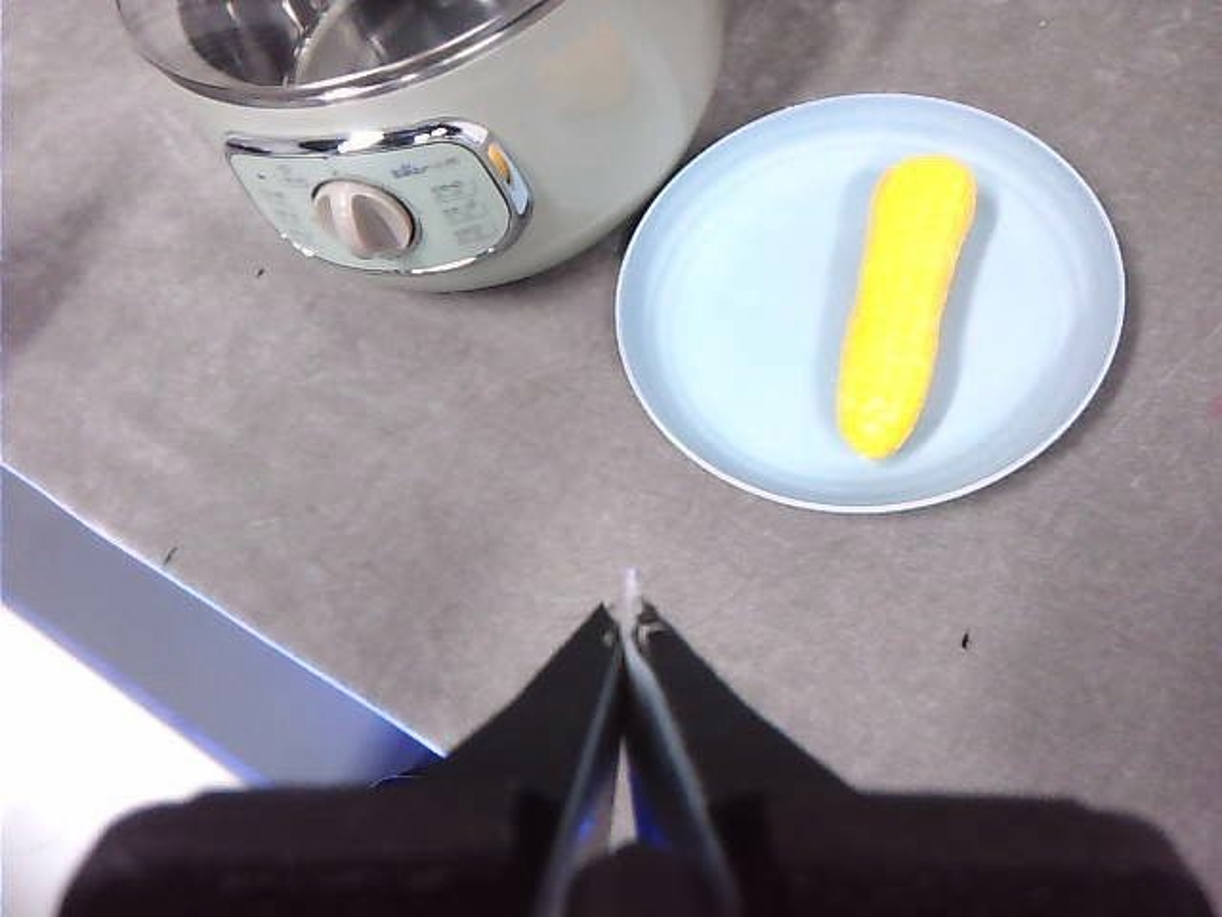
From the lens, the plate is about 0.382 m away.
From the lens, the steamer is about 0.343 m away.
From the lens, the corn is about 0.333 m away.
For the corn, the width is 0.033 m.
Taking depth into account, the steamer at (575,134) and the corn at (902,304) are 0.145 m apart.
